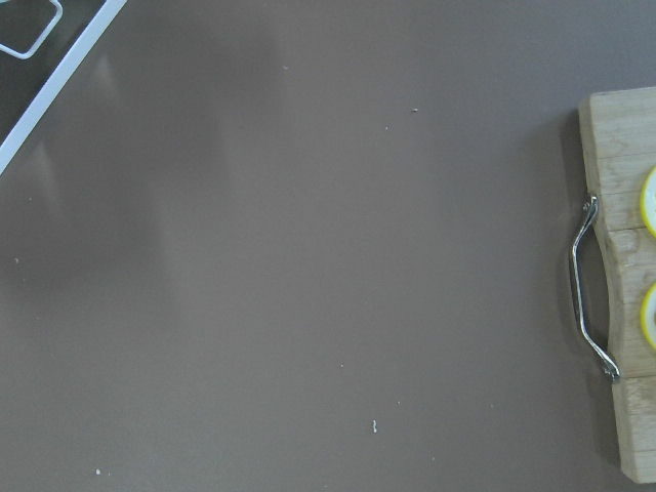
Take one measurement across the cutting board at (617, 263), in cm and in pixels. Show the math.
True size ≈ 21.8 cm
Edge pixels: (617, 91), (617, 438)
Size in pixels = 438 - 91 = 347 px
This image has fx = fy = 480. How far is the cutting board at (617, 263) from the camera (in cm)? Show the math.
Distance from the camera = focal length × true size / size in pixels = 480 × 21.8 / 347 = 30.2 cm
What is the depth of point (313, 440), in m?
0.315
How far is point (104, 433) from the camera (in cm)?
32.4
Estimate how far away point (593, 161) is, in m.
0.295
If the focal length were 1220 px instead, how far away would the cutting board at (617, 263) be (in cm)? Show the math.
Distance from the camera = focal length × true size / size in pixels = 1220 × 21.8 / 347 = 76.6 cm
